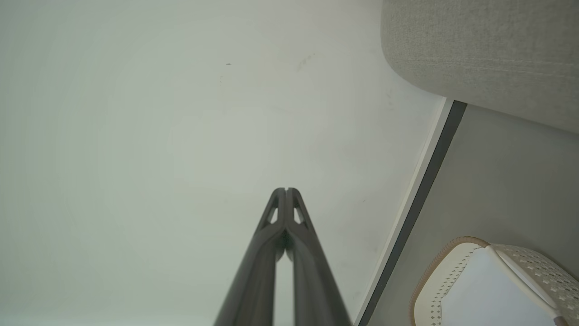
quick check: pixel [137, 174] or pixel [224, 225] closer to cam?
pixel [137, 174]
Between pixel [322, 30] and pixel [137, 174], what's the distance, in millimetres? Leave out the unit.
579
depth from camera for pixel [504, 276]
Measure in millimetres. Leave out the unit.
356
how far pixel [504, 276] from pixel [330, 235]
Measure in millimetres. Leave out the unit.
423
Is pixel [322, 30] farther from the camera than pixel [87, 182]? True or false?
false
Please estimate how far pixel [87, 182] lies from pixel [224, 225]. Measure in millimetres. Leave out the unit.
384
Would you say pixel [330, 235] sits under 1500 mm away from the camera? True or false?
true
